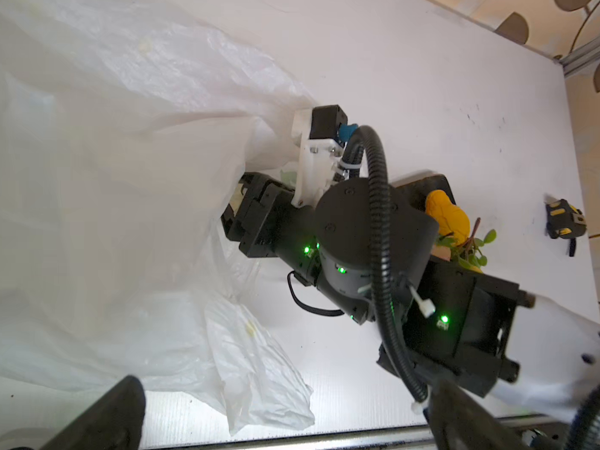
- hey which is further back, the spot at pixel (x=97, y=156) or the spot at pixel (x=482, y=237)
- the spot at pixel (x=482, y=237)
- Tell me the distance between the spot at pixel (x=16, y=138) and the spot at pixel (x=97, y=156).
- 7.6 cm
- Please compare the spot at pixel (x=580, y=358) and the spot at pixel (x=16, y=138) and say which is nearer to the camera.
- the spot at pixel (x=580, y=358)
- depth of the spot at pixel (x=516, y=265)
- 51.8 cm
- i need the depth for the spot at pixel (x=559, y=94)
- 66.7 cm
